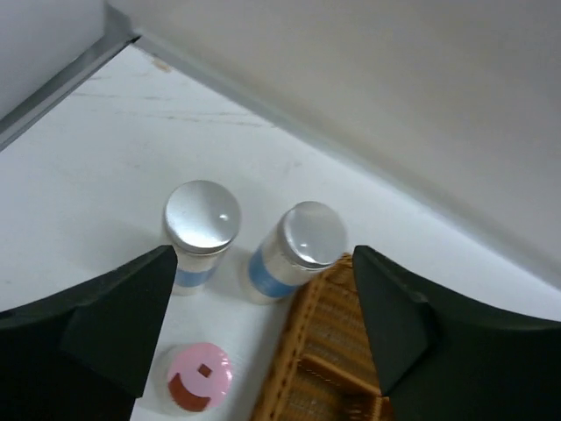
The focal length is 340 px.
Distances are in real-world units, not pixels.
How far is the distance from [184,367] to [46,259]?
0.670 ft

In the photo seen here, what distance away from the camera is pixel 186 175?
0.435 meters

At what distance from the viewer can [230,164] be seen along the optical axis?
0.464 meters

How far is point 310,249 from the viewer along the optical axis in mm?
271

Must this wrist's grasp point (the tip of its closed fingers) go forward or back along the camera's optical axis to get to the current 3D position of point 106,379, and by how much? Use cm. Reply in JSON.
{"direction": "back", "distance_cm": 5.6}

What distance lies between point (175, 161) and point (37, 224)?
0.168 metres

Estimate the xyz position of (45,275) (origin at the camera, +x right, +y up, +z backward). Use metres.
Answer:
(-0.227, -0.060, -0.336)

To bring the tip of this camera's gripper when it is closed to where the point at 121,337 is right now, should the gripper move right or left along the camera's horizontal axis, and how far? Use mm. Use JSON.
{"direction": "left", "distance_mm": 41}

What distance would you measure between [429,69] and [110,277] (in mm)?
417

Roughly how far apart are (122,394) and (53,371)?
37 millimetres

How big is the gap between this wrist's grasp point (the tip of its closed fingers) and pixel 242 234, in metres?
0.277

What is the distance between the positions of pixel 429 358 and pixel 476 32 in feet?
1.277

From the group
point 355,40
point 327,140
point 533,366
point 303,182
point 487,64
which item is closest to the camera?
point 533,366

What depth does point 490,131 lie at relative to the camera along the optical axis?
0.425 metres

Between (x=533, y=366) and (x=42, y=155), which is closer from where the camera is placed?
(x=533, y=366)

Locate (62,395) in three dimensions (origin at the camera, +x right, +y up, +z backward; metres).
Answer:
(-0.047, -0.040, -0.075)

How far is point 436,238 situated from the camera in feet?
1.725

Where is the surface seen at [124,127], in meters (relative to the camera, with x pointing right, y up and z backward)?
(-0.193, 0.113, -0.437)

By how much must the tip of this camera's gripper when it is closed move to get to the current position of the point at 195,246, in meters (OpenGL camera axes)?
(-0.051, -0.005, -0.096)

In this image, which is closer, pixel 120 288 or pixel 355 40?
pixel 120 288

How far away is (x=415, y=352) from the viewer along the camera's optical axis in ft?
0.275

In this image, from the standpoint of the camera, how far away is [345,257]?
0.384m

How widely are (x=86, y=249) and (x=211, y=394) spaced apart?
0.213 m

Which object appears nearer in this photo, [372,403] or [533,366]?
[533,366]

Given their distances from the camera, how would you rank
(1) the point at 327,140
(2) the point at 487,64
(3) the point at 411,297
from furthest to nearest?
(1) the point at 327,140, (2) the point at 487,64, (3) the point at 411,297

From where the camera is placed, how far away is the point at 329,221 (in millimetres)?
288

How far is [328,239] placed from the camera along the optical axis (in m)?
0.280
